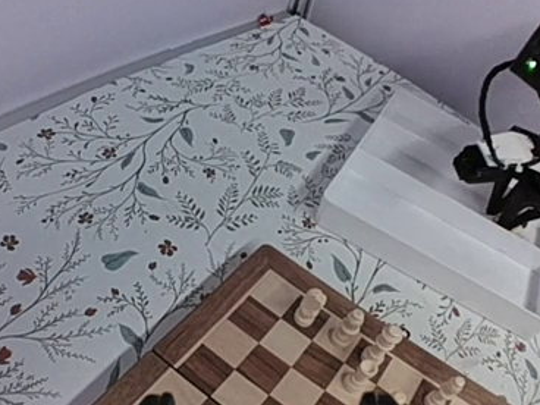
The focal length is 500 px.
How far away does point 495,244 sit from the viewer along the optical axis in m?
0.522

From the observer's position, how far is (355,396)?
0.353m

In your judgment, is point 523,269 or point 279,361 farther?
point 523,269

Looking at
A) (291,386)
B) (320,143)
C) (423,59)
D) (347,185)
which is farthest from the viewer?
(423,59)

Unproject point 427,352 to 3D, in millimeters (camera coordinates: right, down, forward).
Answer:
(131, 127, 392)

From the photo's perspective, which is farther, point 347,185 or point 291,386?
point 347,185

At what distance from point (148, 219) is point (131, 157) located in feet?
0.275

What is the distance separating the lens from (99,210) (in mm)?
446

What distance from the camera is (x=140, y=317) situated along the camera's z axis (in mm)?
385

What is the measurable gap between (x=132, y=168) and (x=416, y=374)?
0.329 metres

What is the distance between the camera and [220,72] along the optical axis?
0.639 meters

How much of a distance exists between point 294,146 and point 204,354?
0.961ft

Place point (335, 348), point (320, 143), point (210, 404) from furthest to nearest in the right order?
1. point (320, 143)
2. point (335, 348)
3. point (210, 404)

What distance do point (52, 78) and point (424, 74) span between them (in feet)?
1.877

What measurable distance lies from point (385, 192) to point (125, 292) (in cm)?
30.1

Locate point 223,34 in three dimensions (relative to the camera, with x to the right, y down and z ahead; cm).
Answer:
(-7.0, -25.2, 72.1)

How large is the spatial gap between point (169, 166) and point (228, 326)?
20.1cm

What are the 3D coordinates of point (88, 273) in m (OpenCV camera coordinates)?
(-0.151, 0.061, 0.400)

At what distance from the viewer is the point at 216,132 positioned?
55.8cm

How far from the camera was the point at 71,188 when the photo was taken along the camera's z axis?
0.455 metres

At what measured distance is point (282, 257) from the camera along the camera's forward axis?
429 millimetres

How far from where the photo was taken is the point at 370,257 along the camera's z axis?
0.483 metres

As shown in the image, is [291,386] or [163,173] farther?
[163,173]
